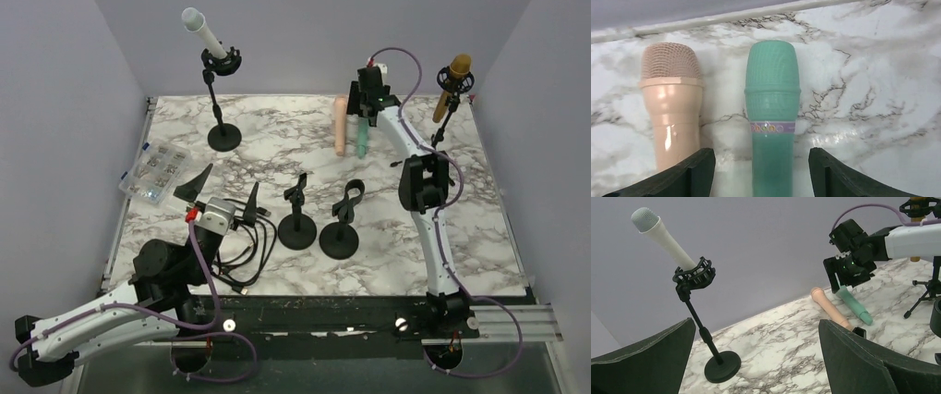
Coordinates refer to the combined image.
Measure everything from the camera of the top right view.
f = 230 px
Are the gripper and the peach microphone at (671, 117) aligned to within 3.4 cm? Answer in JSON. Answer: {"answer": false}
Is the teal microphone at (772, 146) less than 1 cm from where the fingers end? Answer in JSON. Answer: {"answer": false}
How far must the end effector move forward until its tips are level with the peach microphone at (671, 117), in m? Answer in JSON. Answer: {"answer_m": 0.03}
